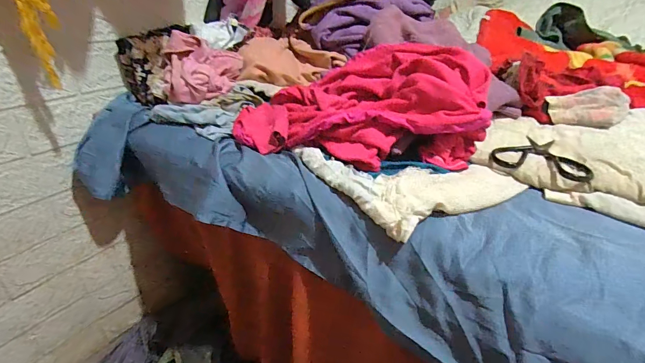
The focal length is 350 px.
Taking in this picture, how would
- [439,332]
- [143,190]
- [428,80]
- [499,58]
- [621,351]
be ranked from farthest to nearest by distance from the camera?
[499,58] → [143,190] → [428,80] → [439,332] → [621,351]

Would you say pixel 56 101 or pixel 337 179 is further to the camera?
pixel 56 101

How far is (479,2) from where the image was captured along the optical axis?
6.094 feet

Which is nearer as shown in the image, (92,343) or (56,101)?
(56,101)

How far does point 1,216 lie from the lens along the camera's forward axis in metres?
0.566

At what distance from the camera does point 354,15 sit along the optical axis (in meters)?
0.743

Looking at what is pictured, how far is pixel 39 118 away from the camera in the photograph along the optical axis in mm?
568

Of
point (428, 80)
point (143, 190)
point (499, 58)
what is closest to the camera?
point (428, 80)

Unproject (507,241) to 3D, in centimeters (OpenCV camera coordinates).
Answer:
(21.1, 6.8, 39.6)

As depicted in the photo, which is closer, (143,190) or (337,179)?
(337,179)

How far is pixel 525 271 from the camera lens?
365 millimetres

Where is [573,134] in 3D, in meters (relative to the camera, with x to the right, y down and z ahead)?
(0.434, -0.081, 0.596)

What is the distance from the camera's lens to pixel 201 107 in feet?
2.023

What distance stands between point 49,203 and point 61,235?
0.219 ft

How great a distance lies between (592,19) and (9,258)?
204.9 cm

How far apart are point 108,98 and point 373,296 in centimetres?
56.8

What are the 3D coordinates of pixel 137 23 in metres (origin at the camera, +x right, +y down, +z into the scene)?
(-0.335, -0.287, 0.654)

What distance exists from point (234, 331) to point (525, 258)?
0.607 m

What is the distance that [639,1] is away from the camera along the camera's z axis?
5.058 feet

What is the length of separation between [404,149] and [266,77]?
13.65 inches

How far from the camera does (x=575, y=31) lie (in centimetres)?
123.7

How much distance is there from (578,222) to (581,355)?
0.168m

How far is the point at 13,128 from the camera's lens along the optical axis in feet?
1.802
